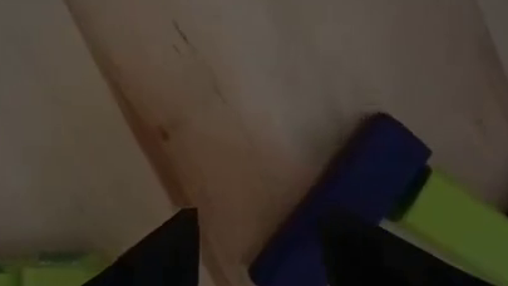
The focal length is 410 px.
Prompt: With x increasing rightward, is the step dx from the lime block at pixel (x=484, y=237) to the image centre positive?
Response: no

Prompt: If the lime block at pixel (x=484, y=237) tows the purple block at pixel (x=349, y=181) behind it, which way is the pair heading in the image, right or left?
Response: right

Prompt: Would the centre of the photo get closer to the purple block at pixel (x=349, y=181) if the purple block at pixel (x=349, y=181) were nudged slightly rightward?
Response: no

